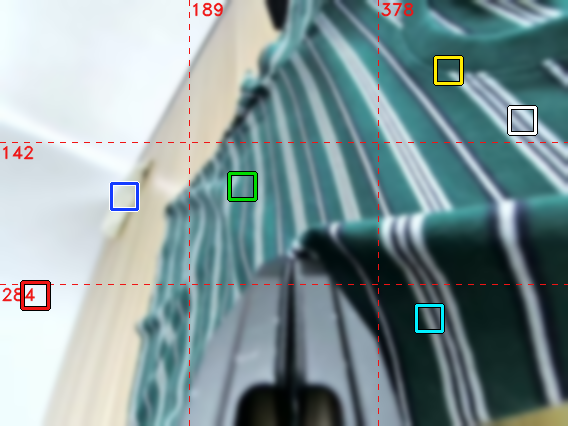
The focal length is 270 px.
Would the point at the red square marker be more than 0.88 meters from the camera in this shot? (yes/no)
no
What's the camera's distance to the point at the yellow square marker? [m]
0.125 meters or so.
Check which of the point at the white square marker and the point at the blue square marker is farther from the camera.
It would be the point at the blue square marker.
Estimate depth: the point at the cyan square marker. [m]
Its depth is about 0.070 meters.
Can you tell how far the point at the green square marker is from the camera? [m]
0.235 meters, roughly.
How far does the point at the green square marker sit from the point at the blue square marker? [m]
I get 0.548 meters.
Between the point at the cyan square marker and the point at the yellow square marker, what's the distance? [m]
That's roughly 0.118 meters.
